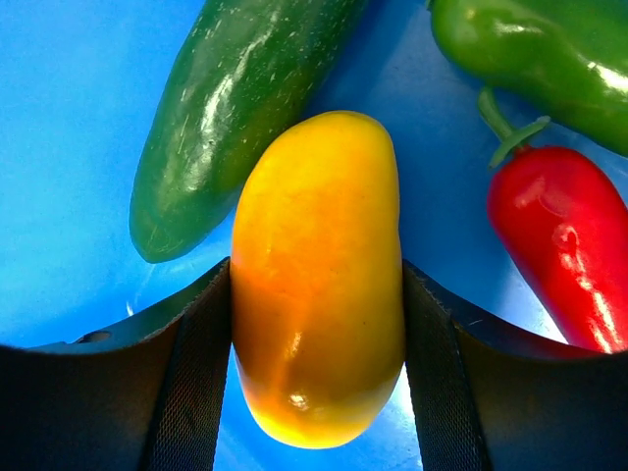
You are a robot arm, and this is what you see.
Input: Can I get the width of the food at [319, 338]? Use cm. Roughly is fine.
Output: 5 centimeters
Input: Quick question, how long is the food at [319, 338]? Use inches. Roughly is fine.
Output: 4 inches
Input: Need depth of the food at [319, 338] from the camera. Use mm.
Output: 109 millimeters
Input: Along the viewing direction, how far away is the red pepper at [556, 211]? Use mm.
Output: 106 millimeters
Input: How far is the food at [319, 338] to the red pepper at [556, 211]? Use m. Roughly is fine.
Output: 0.08 meters
